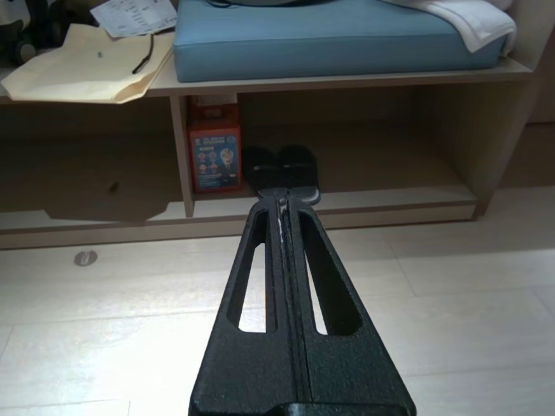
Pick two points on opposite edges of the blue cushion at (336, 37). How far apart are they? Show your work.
Real span ≈ 60.0 cm
Endpoints: (175, 37), (460, 37)
Apparent span = 460 − 175 = 285 px
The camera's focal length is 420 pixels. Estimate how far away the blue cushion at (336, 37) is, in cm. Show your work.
Depth = focal length × real span / apparent span = 420 × 60.0 / 285 = 88.4 cm
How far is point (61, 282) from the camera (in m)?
1.029
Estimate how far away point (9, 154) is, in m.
1.337
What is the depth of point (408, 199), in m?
1.139
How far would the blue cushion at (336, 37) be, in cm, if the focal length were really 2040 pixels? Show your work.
Depth = focal length × real span / apparent span = 2040 × 60.0 / 285 = 429.5 cm
